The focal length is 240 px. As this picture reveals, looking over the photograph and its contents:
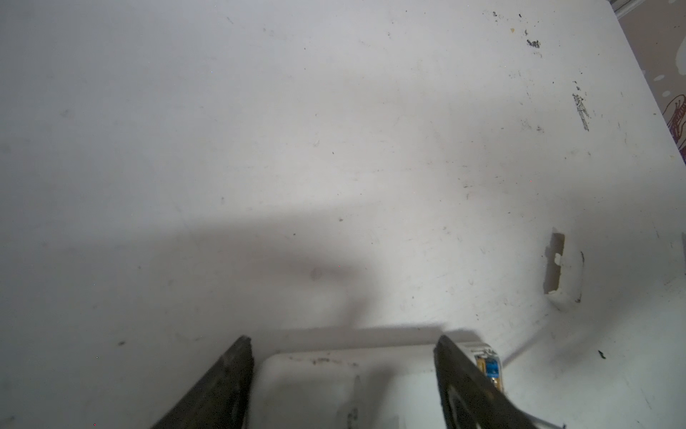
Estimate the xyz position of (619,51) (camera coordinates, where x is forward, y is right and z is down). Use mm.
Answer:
(398, 460, -244)

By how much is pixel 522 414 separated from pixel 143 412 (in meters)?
0.117

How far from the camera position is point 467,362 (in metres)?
0.077

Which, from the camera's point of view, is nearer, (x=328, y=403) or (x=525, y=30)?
(x=328, y=403)

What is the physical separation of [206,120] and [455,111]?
0.555 feet

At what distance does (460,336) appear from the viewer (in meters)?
0.137

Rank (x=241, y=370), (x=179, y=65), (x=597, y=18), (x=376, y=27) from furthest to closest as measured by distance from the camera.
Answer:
(x=597, y=18)
(x=376, y=27)
(x=179, y=65)
(x=241, y=370)

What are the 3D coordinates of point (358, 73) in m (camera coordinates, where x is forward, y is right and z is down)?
(0.154, 0.011, -0.081)

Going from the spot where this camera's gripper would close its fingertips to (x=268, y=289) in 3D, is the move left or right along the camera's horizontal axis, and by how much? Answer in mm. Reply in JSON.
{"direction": "left", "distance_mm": 31}

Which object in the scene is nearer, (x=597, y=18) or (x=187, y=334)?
(x=187, y=334)

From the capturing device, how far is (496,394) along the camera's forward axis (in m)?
0.066

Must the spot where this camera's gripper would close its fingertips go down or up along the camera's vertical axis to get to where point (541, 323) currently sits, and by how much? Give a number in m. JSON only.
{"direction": "down", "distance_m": 0.022}

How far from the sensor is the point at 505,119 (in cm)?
20.9

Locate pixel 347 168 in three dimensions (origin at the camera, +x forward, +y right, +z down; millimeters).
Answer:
(133, 3, -21)

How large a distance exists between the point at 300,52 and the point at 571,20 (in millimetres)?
439

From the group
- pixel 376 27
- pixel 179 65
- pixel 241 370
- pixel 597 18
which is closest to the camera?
pixel 241 370

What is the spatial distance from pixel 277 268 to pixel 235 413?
0.160 ft

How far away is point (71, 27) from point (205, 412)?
14.7 cm

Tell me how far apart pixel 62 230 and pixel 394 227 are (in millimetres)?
137

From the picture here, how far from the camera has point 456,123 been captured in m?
0.181

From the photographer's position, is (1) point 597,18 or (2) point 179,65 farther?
(1) point 597,18

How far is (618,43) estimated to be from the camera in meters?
0.407

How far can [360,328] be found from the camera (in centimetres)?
11.8

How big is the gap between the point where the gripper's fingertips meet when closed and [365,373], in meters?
0.016

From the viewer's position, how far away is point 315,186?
123 mm

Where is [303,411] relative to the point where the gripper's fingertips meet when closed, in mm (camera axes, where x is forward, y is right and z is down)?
(-7, -13, 18)

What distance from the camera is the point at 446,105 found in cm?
18.1
